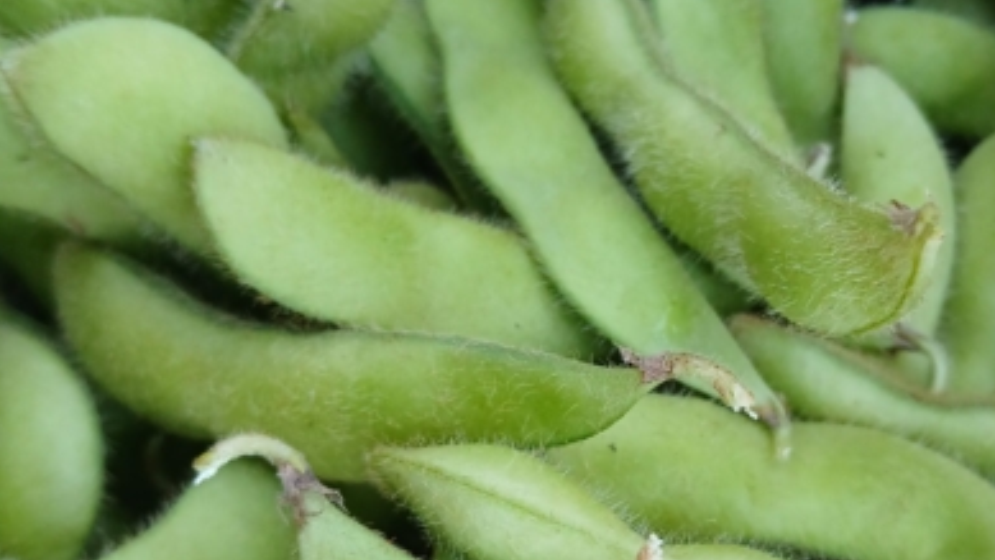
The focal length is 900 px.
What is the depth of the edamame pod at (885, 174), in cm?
11.8
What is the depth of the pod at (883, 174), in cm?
11.8
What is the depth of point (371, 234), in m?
0.103
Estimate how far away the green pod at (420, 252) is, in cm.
10.8
